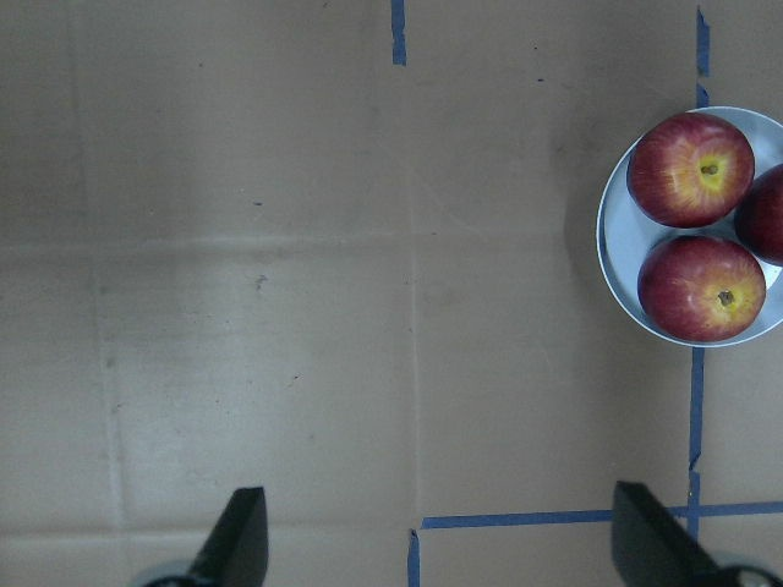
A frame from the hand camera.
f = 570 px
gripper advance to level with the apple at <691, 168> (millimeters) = 221
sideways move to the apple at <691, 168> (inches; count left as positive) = -7
